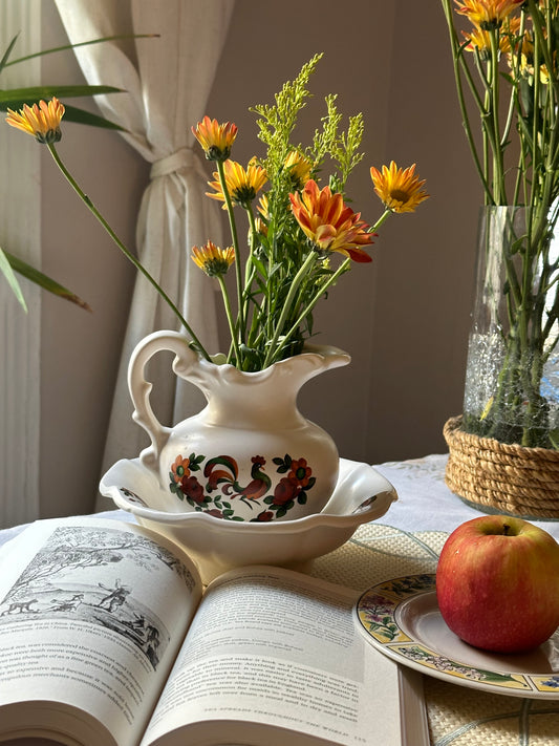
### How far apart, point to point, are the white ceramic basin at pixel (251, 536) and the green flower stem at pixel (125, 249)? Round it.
Straight-line distance, the white ceramic basin at pixel (251, 536) to the green flower stem at pixel (125, 249): 24cm.

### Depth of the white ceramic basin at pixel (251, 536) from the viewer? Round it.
The z-distance from the camera to the white ceramic basin at pixel (251, 536) is 93cm.

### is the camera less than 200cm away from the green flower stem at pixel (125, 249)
Yep

